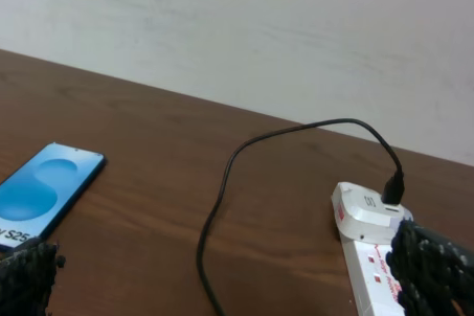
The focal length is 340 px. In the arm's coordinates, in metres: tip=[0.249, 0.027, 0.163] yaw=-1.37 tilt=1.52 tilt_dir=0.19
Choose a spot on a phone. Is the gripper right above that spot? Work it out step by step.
Phone: at (18, 213)
Spot straight below the gripper: below the picture
Error right in the picture ≈ -0.152 m
Error up in the picture ≈ 0.176 m
Picture right, in the arm's axes = (cos(yaw), sin(yaw)) = (cos(-1.37), sin(-1.37)) = (0.199, -0.980)
Picture up, in the arm's axes = (-sin(yaw), cos(yaw)) = (0.980, 0.199)
Move = error right · picture right + error up · picture up = -0.152 · (0.199, -0.980) + 0.176 · (0.980, 0.199) = (0.142, 0.184) m
Goal = tip + move = (0.249, 0.027) + (0.142, 0.184) = (0.391, 0.211) m
Distance to move = √(0.142² + 0.184²) = 0.232 m
Lined up (within 0.02 m)? 0.232 ≥ 0.02, so no
